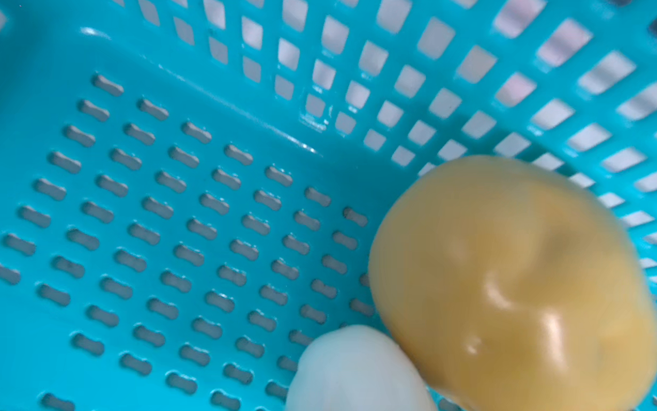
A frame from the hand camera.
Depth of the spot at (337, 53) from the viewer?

97 millimeters.

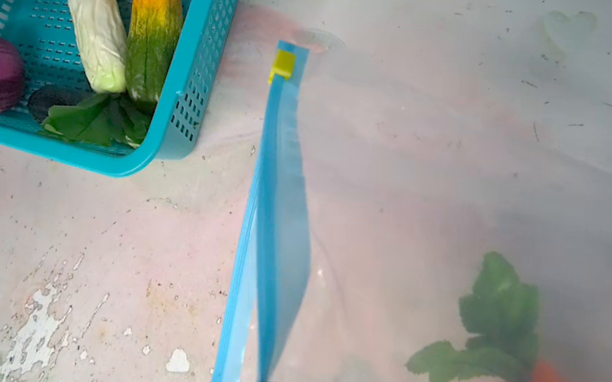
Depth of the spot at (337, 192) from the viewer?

367 millimeters.

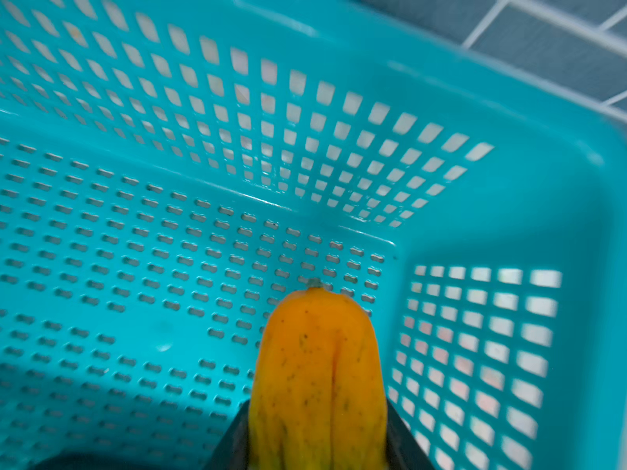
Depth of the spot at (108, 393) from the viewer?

152 millimeters.

